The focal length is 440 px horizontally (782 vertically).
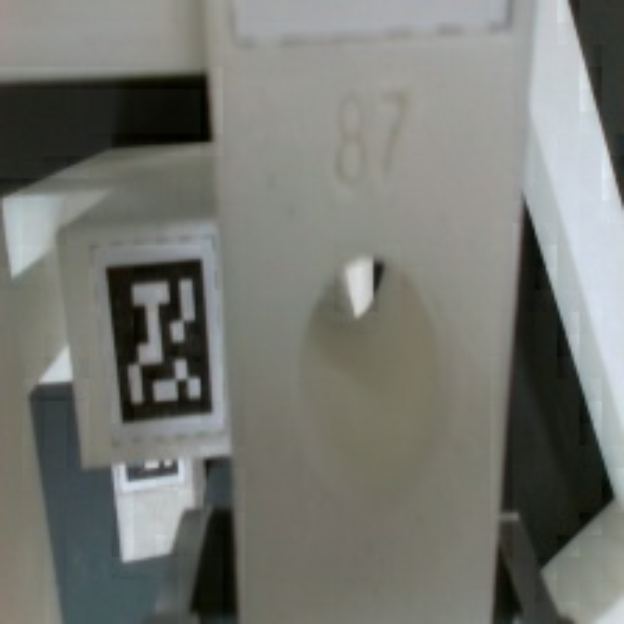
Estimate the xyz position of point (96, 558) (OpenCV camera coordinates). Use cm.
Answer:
(-10.8, 6.9, 21.6)

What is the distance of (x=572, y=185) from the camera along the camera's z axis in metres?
0.163

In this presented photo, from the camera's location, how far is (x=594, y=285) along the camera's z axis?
171 millimetres

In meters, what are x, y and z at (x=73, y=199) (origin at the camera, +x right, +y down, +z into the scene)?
(-0.072, -0.018, 0.131)

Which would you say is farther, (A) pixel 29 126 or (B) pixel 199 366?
(A) pixel 29 126

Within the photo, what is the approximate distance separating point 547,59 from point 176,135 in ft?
0.468

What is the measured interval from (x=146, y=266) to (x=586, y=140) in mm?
151

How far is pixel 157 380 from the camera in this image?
105 mm

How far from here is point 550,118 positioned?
0.157 metres

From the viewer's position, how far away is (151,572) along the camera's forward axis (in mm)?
219

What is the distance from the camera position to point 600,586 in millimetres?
203

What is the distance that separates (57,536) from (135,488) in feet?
0.194

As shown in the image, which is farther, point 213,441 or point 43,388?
point 43,388

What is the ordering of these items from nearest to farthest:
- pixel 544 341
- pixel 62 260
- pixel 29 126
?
pixel 62 260
pixel 29 126
pixel 544 341

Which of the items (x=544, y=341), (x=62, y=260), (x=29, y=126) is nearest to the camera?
(x=62, y=260)

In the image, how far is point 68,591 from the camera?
21.8 cm

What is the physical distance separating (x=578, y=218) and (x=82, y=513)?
22.8 centimetres

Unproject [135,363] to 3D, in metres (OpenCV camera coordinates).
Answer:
(-0.043, 0.007, 0.104)

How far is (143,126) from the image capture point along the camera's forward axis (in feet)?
0.603

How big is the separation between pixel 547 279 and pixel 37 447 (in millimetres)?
238

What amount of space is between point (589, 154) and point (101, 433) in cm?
16.7

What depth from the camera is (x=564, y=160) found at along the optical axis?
6.33 inches

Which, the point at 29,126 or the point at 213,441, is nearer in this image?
the point at 213,441
